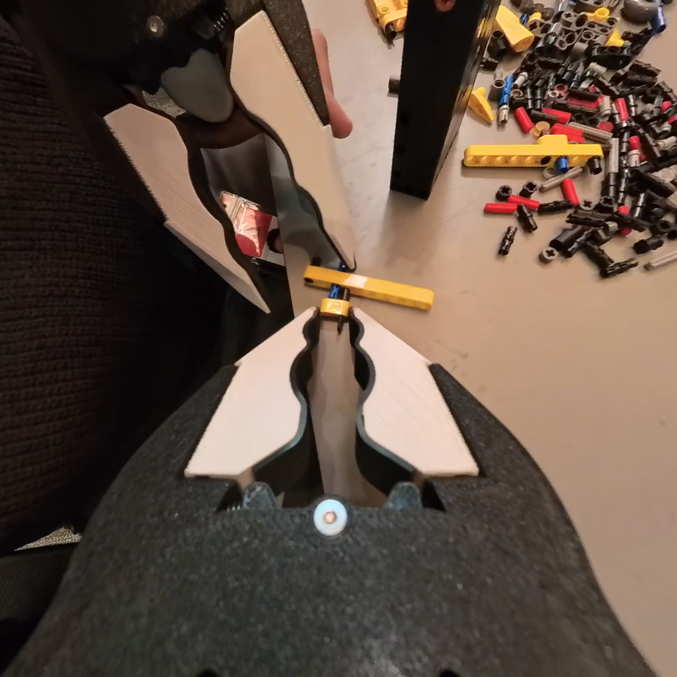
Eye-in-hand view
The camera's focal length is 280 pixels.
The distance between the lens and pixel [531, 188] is 0.16 m.
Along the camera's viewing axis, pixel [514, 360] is 0.14 m out.
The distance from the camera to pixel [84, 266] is 0.16 m.
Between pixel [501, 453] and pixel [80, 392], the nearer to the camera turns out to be pixel [501, 453].
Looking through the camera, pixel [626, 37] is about 0.18 m away.
